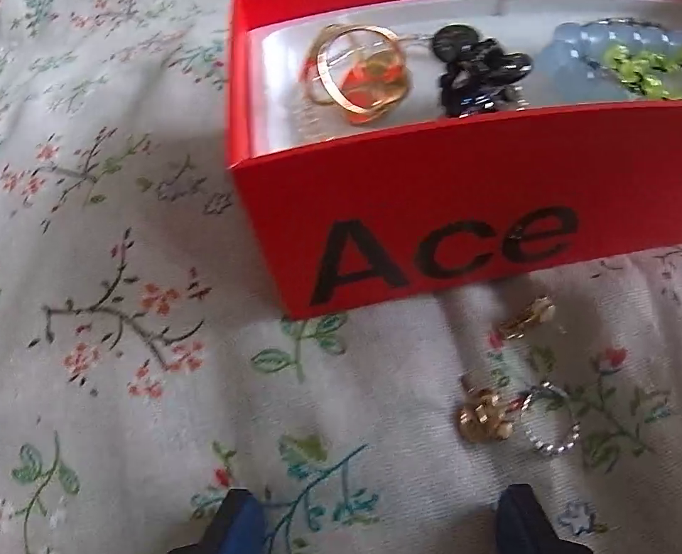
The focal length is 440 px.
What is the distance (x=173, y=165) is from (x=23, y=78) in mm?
207

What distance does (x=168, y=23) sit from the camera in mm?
303

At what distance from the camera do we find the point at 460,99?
0.124 metres

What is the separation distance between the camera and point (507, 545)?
0.094m

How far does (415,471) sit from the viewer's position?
116 mm

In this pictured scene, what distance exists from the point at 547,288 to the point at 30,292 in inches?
6.47

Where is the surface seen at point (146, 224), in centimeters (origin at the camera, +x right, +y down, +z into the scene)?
(-6.5, -1.9, 16.6)

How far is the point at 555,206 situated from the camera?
12.1cm

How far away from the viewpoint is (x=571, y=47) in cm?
13.5

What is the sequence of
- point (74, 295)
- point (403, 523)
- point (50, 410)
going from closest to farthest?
point (403, 523) < point (50, 410) < point (74, 295)

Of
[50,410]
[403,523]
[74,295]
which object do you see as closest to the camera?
[403,523]

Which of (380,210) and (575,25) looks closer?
(380,210)

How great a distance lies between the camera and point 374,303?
14.5cm

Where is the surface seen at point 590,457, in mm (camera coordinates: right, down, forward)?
(61, 43, 112)

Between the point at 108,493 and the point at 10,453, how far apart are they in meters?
0.036

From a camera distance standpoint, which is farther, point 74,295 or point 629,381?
point 74,295

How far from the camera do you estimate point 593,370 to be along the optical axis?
123 millimetres

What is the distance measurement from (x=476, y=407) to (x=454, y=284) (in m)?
0.036

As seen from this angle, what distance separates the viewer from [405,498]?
0.366 ft

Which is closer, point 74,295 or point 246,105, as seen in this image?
point 246,105

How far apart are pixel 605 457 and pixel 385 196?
3.23 inches

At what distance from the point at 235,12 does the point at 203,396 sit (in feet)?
0.374

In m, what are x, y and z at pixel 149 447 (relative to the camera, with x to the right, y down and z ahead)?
(-0.050, 0.042, 0.123)
